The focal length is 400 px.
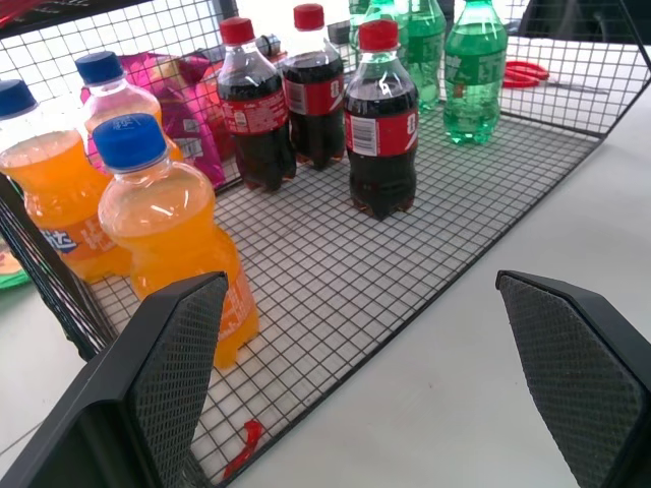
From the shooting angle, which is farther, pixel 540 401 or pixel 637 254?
pixel 637 254

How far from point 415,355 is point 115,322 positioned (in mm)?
229

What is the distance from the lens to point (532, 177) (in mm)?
392

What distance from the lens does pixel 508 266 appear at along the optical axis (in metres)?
0.304

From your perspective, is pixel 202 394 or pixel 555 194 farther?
pixel 555 194

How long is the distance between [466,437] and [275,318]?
149 millimetres

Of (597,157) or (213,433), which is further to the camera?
(597,157)

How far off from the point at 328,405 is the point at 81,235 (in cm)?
23.5

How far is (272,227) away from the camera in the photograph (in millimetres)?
380

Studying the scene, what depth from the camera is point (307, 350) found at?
0.885ft

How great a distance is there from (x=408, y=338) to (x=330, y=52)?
28.0 centimetres

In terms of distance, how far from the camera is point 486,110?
427 millimetres

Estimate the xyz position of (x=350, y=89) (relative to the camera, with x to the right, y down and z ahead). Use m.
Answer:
(0.021, -0.125, 0.311)

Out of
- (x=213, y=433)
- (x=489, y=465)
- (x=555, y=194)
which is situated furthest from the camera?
(x=555, y=194)

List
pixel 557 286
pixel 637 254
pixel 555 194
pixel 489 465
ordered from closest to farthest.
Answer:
pixel 557 286 < pixel 489 465 < pixel 637 254 < pixel 555 194

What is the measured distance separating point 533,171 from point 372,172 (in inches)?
7.26

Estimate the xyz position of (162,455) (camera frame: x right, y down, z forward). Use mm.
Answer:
(-27, 35, 66)

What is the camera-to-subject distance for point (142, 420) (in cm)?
6.1

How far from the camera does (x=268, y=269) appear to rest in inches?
13.24

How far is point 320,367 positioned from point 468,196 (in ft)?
0.743

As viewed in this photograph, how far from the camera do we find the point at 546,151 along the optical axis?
0.426m

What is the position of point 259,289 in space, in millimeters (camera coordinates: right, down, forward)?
(-51, 33, 320)

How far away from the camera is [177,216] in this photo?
0.196 m
